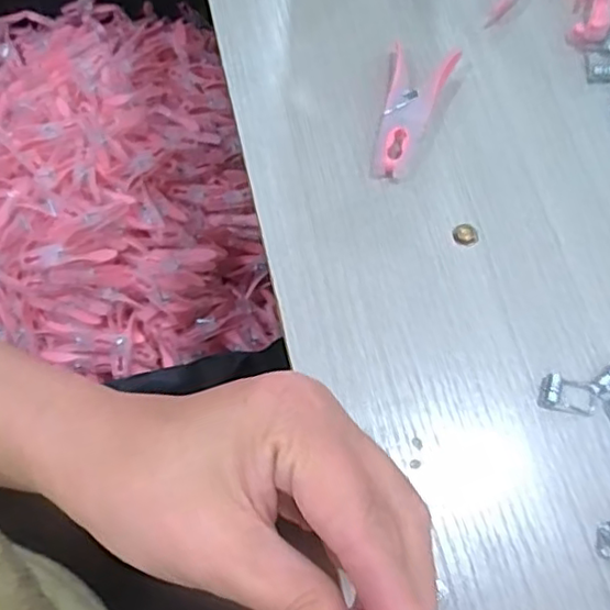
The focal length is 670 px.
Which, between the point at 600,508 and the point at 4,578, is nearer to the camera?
the point at 4,578

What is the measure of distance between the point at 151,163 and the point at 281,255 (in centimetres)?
49.1

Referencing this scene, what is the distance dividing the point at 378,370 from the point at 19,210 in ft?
1.842

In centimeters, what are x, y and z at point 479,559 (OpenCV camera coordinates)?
(7.0, 10.2, 26.6)

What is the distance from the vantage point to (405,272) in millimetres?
318

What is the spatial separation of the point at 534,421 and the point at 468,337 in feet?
0.150

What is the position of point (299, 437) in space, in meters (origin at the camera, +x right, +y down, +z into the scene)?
(-0.001, 0.035, 0.175)

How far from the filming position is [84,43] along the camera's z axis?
3.019 feet

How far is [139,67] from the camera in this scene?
911 millimetres

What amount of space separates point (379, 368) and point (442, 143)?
12.4cm

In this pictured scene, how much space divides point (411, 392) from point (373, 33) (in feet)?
0.664

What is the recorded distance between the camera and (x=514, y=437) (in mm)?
284

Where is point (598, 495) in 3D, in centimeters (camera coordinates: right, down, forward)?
(12.1, 7.8, 27.4)

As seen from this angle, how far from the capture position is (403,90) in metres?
0.343

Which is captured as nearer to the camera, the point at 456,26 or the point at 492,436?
the point at 492,436

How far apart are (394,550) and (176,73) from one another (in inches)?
33.98

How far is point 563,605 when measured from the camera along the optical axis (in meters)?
0.259

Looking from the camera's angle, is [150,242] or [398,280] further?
[150,242]

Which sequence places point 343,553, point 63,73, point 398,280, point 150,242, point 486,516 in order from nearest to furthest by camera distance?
point 343,553, point 486,516, point 398,280, point 150,242, point 63,73

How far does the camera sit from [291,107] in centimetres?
35.7

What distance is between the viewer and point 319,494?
6.76 inches

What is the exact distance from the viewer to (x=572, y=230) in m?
0.325

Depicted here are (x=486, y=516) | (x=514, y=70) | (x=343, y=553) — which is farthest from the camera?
(x=514, y=70)
